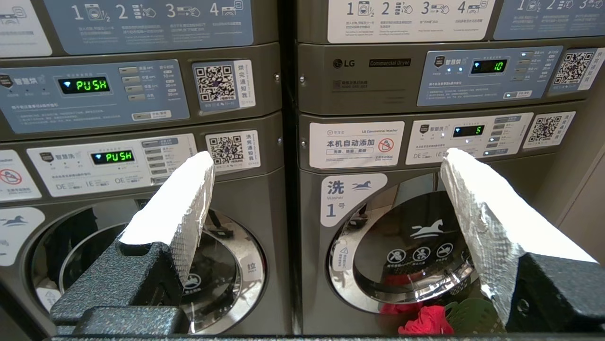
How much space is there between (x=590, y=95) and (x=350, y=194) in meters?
0.570

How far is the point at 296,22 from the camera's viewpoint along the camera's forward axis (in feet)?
1.724

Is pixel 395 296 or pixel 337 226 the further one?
pixel 395 296

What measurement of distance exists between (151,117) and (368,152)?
423mm

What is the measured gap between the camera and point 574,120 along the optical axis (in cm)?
70.1

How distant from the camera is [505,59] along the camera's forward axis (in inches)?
22.52

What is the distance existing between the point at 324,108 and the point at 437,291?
720 millimetres

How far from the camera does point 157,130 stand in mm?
556

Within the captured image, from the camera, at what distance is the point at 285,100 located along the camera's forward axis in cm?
64.6

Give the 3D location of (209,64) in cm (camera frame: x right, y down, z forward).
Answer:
(-16.0, -18.1, 52.0)

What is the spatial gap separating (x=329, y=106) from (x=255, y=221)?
1.075 ft

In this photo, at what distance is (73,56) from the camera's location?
46.5cm

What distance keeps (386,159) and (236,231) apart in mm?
387

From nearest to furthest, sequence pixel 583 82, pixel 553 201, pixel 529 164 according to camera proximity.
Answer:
pixel 583 82 → pixel 529 164 → pixel 553 201

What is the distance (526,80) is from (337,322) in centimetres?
84.2

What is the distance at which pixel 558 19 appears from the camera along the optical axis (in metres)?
0.549

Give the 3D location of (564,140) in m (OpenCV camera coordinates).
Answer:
(0.630, -0.073, 0.734)

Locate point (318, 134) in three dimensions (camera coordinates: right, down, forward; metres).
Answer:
(0.030, -0.073, 0.620)

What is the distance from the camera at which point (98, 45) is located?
46.4 centimetres

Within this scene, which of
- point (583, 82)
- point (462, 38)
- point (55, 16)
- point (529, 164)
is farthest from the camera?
point (529, 164)

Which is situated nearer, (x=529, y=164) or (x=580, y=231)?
(x=529, y=164)

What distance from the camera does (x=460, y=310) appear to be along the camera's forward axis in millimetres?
996

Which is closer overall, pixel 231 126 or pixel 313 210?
pixel 231 126
